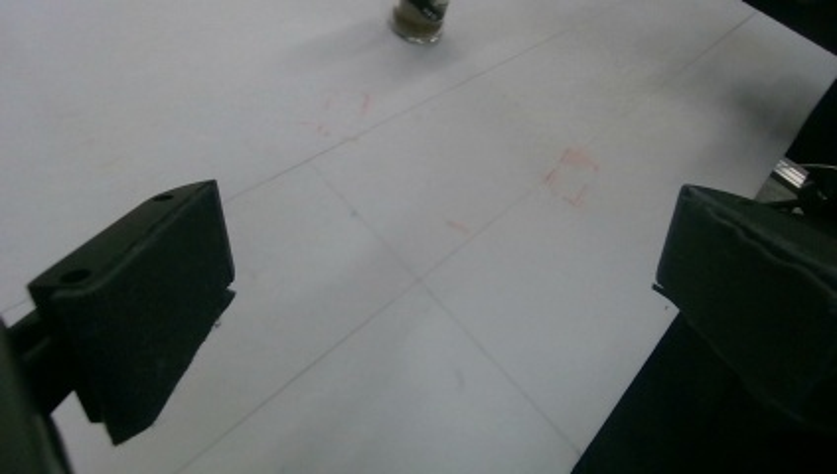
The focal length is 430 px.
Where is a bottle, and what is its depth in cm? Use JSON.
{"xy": [417, 22], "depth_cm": 30.2}
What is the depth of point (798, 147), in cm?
36.1
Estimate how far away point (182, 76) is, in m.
0.25
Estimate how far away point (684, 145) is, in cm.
32.5
